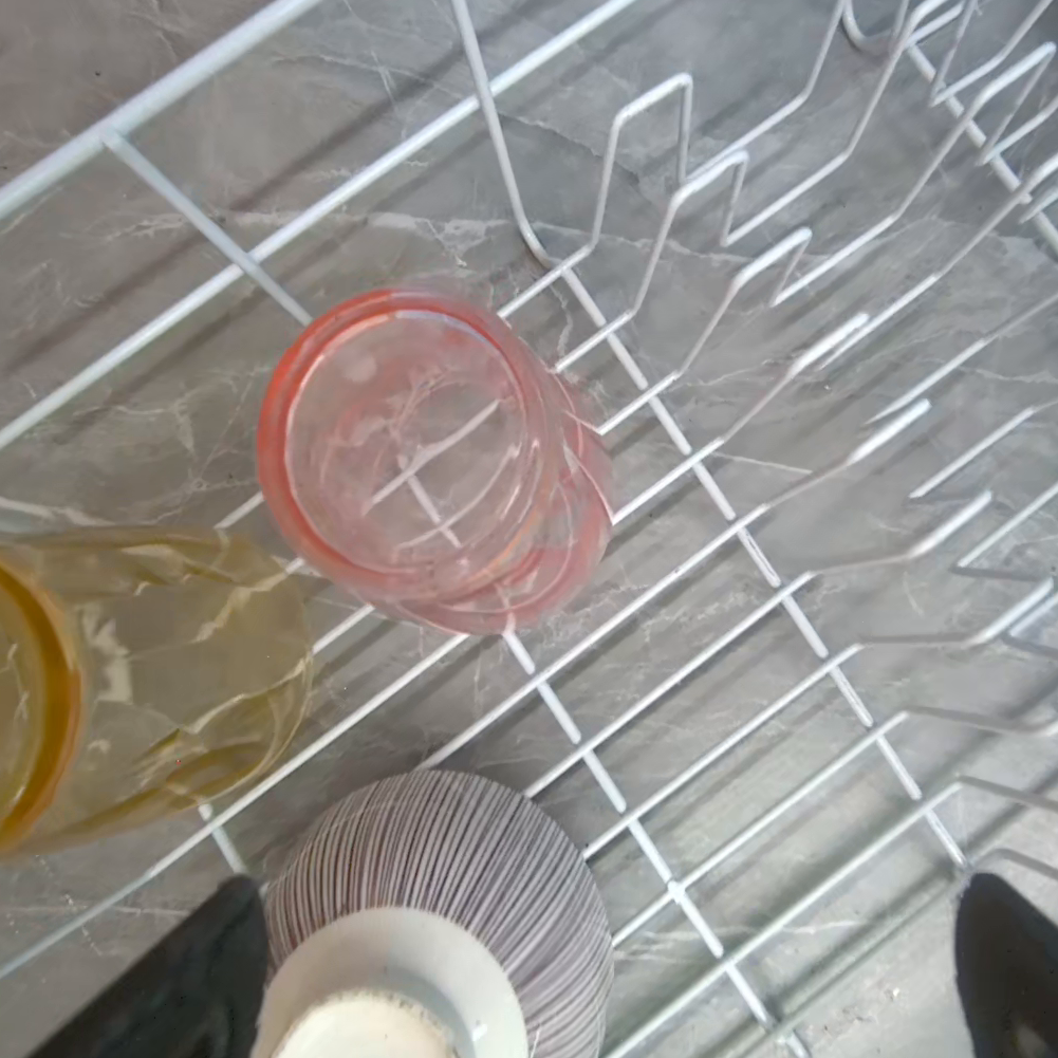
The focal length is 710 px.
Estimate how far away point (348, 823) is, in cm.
20.5
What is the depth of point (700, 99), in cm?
27.6
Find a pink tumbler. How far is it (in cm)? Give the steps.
Pixel: (431, 452)
Edges: (362, 596), (512, 333)
Size in pixels = √((512 − 362)² + (596 − 333)²) = 303 px
Actual size ≈ 6.0 cm
Distance from the camera = focal length × actual size ÷ size in pixels = 710 × 6.0 ÷ 303 = 14.1 cm
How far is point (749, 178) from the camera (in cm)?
27.2
